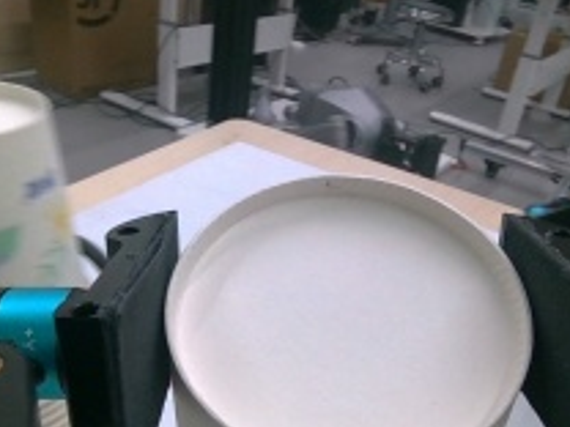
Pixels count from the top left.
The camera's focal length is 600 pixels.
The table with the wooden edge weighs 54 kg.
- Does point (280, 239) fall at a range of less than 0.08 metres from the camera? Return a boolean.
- False
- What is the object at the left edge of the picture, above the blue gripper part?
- A patterned paper cup
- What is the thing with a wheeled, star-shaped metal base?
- It is a swivel chair or stool.
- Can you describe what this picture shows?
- A gripper with black fingers is around a round white paper cup over a table with a white sheet on it, with another cup to the left and a cluttered workspace behind.
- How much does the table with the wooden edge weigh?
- 54 kg
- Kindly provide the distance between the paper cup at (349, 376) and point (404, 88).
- 3.81 metres.
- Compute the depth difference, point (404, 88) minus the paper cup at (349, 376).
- 3.65 metres.
